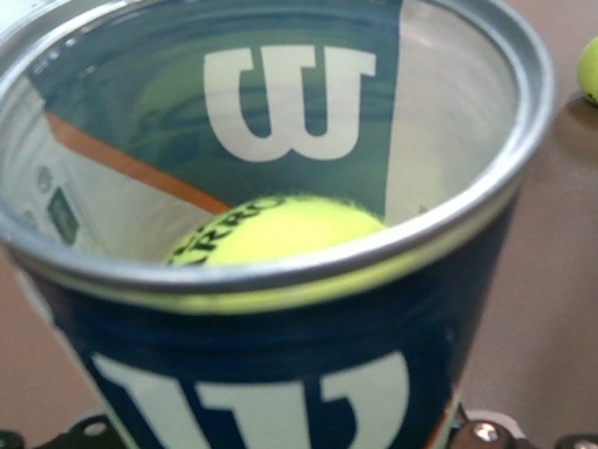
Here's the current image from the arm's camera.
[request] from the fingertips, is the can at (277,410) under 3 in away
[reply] no
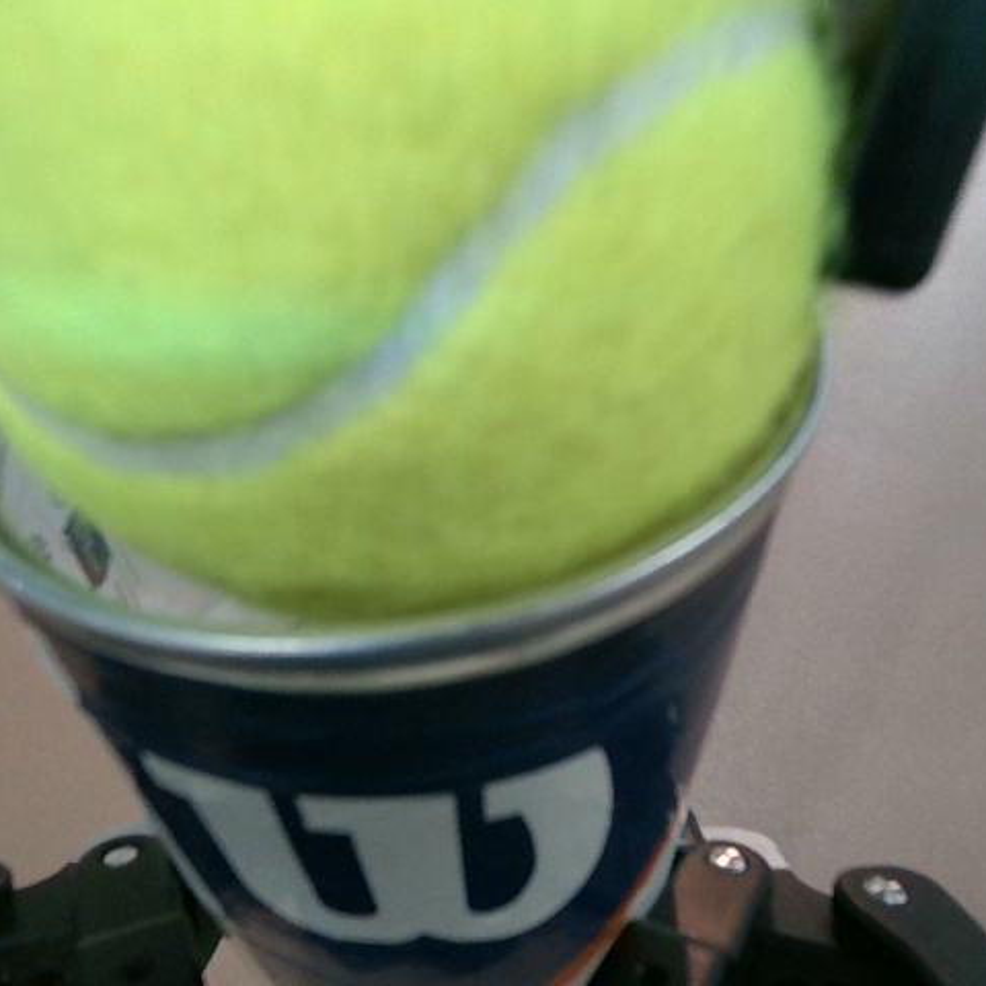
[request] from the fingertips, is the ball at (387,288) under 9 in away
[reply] yes
